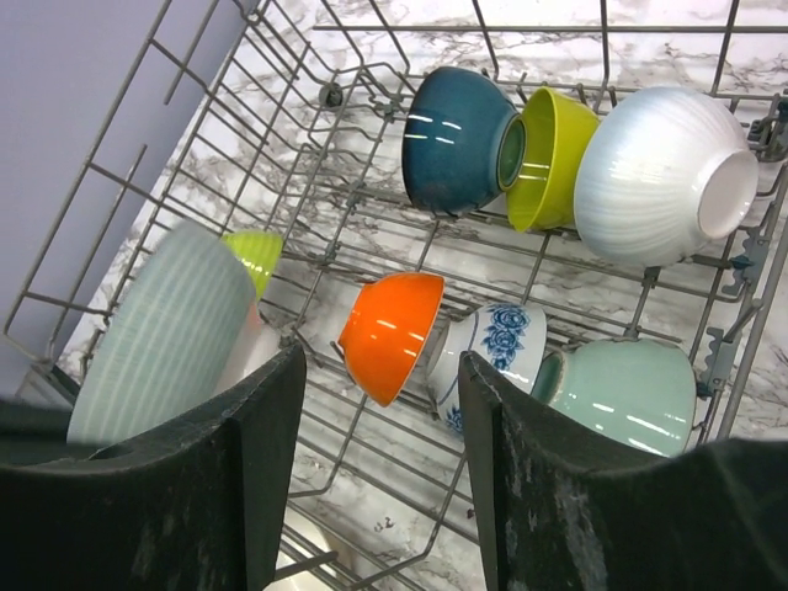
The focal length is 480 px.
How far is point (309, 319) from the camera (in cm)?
55.0
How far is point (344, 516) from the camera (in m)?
0.462
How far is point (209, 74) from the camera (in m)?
0.820
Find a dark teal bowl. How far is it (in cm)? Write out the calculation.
Position in the image: (463, 142)
Opposite edges: (451, 215), (476, 74)
Span in pixels = √((476 − 451)² + (215 − 74)²) = 143 px
Actual span ≈ 10.9 cm
Depth = focal length × actual span / span in pixels = 480 × 10.9 / 143 = 36.6 cm
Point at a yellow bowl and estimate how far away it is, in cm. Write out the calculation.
Position in the image: (562, 126)
Opposite edges: (532, 228), (566, 96)
Span in pixels = √((566 − 532)² + (228 − 96)²) = 136 px
Actual span ≈ 9.6 cm
Depth = focal length × actual span / span in pixels = 480 × 9.6 / 136 = 33.9 cm
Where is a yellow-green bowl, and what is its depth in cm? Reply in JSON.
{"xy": [259, 249], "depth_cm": 47.5}
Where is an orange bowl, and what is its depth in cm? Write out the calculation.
Position in the image: (387, 329)
Opposite edges: (360, 387), (413, 273)
Span in pixels = √((413 − 360)² + (387 − 273)²) = 126 px
Actual span ≈ 9.9 cm
Depth = focal length × actual span / span in pixels = 480 × 9.9 / 126 = 37.7 cm
